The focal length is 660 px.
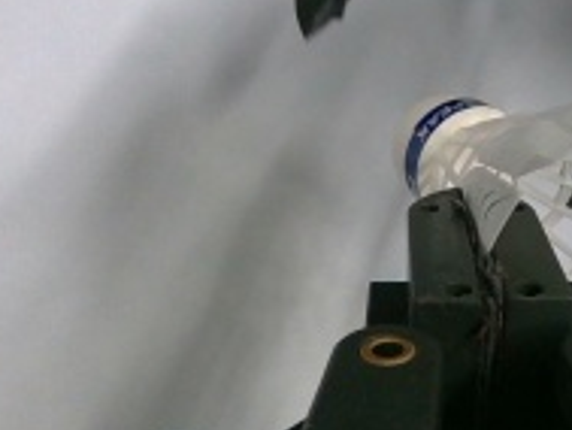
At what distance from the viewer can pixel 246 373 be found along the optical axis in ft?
0.719

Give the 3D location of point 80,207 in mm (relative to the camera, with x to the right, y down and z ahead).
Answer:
(-68, -2, 238)

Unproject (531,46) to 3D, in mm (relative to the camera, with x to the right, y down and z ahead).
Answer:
(118, -81, 303)

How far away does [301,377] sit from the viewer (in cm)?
22.0

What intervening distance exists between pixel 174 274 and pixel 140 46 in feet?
0.315

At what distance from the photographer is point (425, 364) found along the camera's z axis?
0.230 ft

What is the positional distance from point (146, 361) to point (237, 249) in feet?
0.158

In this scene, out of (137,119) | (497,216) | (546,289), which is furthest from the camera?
(137,119)

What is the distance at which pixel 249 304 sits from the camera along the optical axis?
0.229 m

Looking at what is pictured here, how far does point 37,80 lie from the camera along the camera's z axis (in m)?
0.258

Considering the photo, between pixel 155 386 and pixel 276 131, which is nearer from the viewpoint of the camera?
pixel 155 386

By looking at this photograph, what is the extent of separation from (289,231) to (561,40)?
0.174 metres

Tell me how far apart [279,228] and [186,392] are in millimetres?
65

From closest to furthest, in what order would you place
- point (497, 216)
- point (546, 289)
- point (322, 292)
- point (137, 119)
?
point (546, 289), point (497, 216), point (322, 292), point (137, 119)

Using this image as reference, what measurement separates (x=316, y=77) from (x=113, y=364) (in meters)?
0.137

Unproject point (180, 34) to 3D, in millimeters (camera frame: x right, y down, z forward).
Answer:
(-41, -72, 276)

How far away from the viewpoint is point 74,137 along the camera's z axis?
24.9cm

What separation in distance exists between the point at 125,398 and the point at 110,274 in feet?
0.135

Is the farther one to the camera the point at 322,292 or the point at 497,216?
the point at 322,292

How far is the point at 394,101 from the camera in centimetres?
27.7

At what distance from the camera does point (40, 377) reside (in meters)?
0.212

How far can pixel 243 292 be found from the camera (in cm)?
23.1
